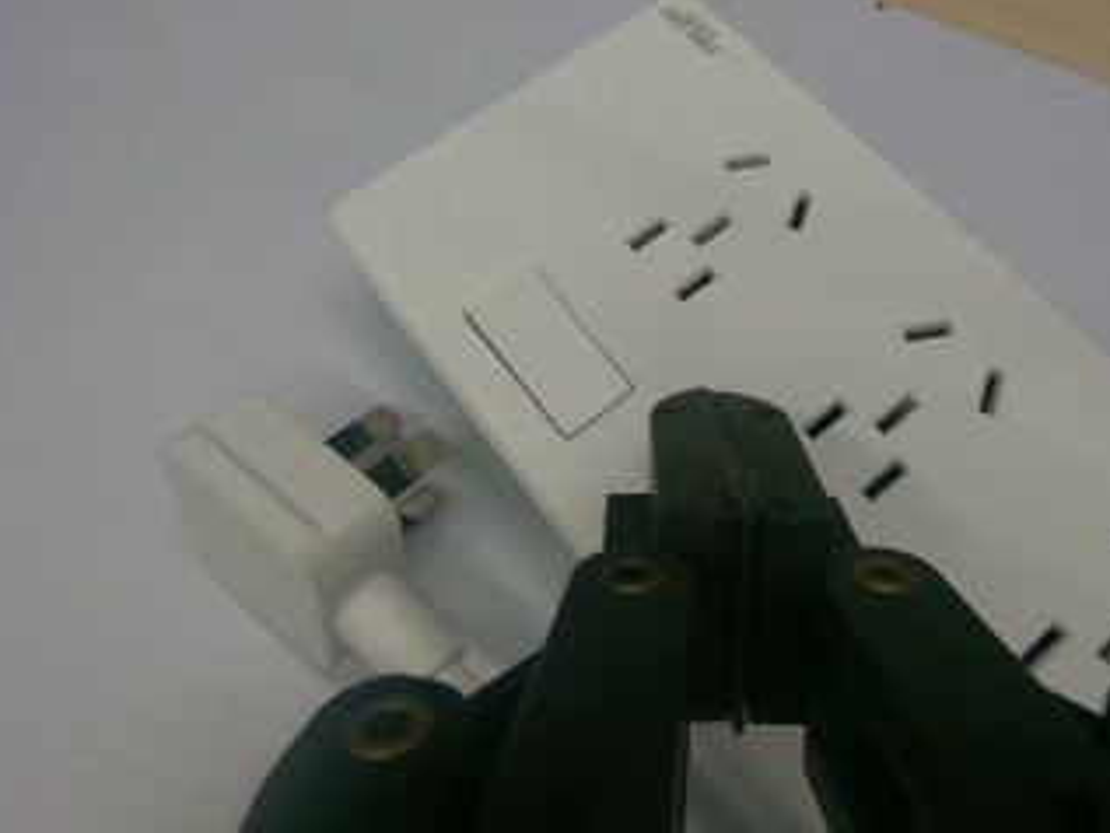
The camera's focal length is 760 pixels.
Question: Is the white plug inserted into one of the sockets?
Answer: No, it is not inserted.

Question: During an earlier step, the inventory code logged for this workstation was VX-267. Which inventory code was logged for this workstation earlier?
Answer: The inventory code logged was VX-267.

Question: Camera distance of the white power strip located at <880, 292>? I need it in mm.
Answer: About 125 mm.

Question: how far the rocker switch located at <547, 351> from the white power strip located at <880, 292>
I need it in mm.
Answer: About 55 mm.

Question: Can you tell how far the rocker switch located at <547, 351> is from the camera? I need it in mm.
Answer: About 124 mm.

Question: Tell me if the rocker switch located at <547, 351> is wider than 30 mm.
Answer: No.

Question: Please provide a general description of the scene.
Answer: A white multi-socket panel with a rectangular switch lies on a pale surface, and a white plug with a cable rests beside it. The dark jaws of a gripper extend into the view from the bottom, partly covering the panel.

